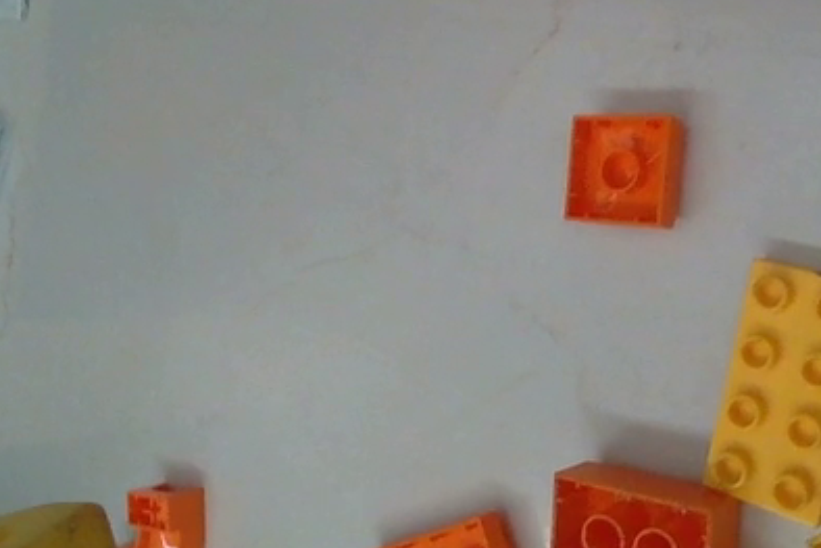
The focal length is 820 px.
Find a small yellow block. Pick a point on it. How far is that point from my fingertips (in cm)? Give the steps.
Where the fingertips would meet: at (520, 547), depth ≈ 9.4 cm
Small yellow block: at (797, 359), depth ≈ 20.9 cm
Forward = object depth − fingertip depth = 20.9 − 9.4 = 11.5 cm
Right of the fingertips ≈ 7.2 cm
Down from the fingertips ≈ -0.7 cm
Total distance = √(forward² + right² + down²) = √(11.5² + 7.2² + (-0.7)²) = 13.6 cm
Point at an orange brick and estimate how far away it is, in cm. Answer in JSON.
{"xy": [644, 540], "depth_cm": 22.0}
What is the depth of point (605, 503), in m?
0.230
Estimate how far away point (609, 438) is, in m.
0.249
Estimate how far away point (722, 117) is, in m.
0.231
